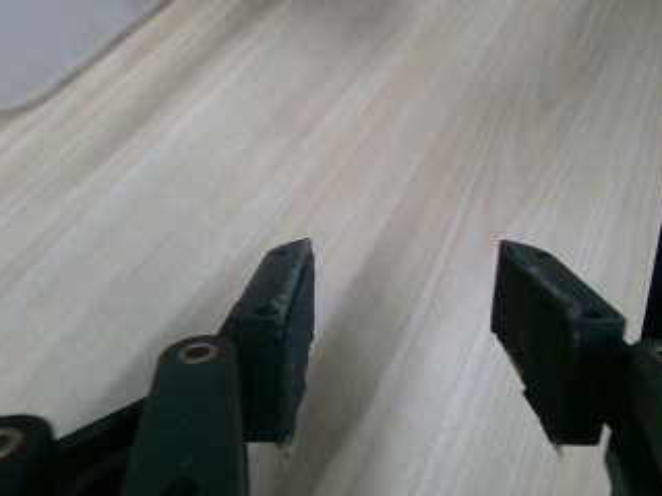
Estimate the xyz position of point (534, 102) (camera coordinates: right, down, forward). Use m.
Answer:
(0.096, -0.069, 0.204)

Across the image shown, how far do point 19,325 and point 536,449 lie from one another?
0.16m

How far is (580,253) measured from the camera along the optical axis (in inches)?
6.91

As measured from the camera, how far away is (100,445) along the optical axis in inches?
2.64

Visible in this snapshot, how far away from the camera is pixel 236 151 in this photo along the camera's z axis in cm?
16.4

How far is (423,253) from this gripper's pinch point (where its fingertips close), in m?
0.05

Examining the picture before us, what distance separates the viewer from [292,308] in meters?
0.08

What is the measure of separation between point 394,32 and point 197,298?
5.80 inches

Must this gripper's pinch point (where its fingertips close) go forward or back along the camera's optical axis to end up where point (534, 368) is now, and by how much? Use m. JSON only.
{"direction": "back", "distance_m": 0.032}

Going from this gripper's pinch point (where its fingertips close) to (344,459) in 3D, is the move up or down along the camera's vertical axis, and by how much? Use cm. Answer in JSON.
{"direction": "down", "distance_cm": 5.4}

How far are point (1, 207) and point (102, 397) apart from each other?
0.07m

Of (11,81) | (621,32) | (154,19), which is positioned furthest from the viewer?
(621,32)

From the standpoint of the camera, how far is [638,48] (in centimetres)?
23.7

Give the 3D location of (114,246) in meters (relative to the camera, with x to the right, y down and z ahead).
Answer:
(-0.066, 0.000, 0.143)

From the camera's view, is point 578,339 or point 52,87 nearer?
point 578,339

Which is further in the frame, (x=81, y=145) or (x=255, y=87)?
(x=255, y=87)

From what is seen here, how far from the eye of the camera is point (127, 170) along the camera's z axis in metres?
0.15

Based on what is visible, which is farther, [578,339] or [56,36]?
[56,36]

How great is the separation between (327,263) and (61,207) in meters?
0.08

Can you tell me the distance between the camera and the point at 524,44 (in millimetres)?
218

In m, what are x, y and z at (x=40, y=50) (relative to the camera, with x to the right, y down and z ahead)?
(-0.096, -0.066, 0.157)

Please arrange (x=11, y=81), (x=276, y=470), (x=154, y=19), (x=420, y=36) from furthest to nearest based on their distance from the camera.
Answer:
(x=420, y=36), (x=154, y=19), (x=11, y=81), (x=276, y=470)

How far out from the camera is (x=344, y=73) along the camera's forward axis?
0.615ft

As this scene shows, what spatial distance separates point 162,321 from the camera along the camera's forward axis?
0.14 meters

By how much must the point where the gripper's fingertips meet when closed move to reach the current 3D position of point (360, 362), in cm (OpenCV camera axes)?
(-0.9, 2.9, 3.0)

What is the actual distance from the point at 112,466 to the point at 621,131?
241 millimetres

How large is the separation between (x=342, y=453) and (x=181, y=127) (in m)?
0.12
